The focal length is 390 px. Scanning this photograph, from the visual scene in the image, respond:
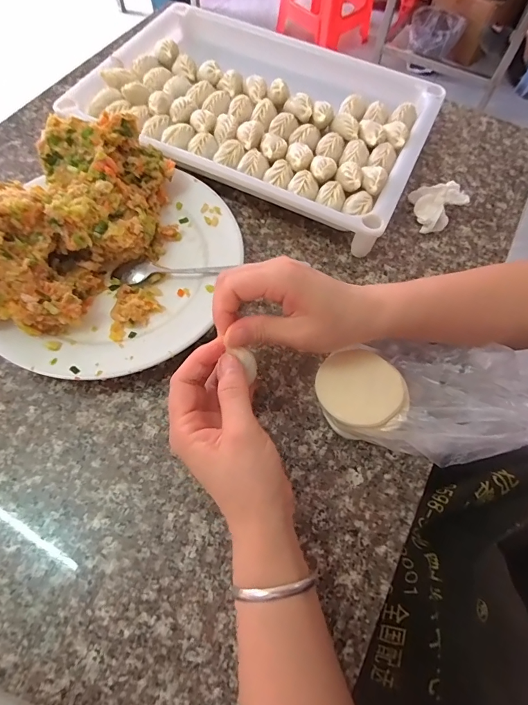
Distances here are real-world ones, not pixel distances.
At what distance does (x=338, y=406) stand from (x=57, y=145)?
0.33m

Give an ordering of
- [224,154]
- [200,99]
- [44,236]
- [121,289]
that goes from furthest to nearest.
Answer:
[200,99] > [224,154] > [121,289] > [44,236]

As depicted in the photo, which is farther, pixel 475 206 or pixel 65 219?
pixel 475 206

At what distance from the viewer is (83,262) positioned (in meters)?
0.35

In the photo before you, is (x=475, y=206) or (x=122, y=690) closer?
(x=122, y=690)

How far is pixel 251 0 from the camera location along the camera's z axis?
2.05 meters

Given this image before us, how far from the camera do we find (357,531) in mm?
294

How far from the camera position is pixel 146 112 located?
17.21 inches

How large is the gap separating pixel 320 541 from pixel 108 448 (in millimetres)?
182

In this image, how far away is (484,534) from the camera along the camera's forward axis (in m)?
0.41

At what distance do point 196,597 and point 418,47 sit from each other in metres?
2.25

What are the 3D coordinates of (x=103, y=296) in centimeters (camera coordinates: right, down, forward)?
(-14.9, -5.1, 36.3)

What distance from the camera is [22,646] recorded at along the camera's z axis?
0.26 meters

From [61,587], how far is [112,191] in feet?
1.04

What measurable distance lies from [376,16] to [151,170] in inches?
93.59

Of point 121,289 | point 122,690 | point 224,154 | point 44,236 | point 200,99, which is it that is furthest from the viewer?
point 200,99

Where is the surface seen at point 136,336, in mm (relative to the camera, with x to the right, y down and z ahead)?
(-112, -14, 342)

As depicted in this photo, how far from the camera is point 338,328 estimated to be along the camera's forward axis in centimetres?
26.4

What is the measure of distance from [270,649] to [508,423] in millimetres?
218

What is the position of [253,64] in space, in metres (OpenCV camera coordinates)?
(-0.014, -0.391, 0.537)

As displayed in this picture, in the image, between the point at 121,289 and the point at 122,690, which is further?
the point at 121,289

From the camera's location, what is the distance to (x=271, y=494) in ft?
0.76

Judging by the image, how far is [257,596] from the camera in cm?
22.2
